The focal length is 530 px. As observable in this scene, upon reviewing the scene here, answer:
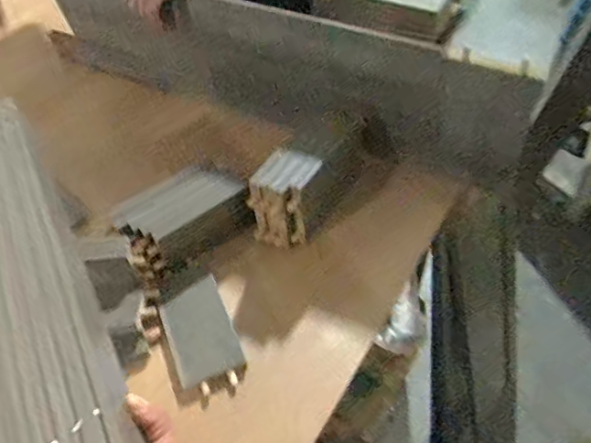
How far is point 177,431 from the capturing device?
0.560 metres

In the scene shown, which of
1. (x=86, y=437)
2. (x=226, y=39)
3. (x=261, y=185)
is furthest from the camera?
(x=226, y=39)

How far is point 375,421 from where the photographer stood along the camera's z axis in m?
1.348

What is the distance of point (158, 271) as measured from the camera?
68.9 centimetres

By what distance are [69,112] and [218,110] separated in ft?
1.068

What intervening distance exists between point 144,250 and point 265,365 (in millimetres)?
208

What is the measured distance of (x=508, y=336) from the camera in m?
1.104

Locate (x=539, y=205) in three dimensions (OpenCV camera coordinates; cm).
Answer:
(33.5, -2.2, 72.8)

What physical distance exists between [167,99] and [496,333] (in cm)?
78.9

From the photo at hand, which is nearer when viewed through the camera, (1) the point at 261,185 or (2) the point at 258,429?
(2) the point at 258,429

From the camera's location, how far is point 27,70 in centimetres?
99.2

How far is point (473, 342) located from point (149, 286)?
28.66 inches

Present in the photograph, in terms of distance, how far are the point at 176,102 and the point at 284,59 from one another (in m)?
0.253

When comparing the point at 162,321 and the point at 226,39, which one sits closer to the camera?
the point at 162,321

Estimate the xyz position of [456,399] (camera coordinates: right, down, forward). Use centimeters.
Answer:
(37.1, 40.9, 121.5)

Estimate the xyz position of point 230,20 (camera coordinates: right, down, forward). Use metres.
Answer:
(-0.099, -0.303, 0.798)

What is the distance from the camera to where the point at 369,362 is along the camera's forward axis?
110.5 cm

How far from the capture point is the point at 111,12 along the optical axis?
89.2 centimetres

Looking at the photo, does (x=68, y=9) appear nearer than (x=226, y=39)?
No

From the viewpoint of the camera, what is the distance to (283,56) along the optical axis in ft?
2.554

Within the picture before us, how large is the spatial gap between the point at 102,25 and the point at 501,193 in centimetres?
71.1

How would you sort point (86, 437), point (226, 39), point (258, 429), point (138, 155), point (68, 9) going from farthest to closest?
point (138, 155) → point (68, 9) → point (226, 39) → point (258, 429) → point (86, 437)

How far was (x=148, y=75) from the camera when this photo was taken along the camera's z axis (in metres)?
0.929
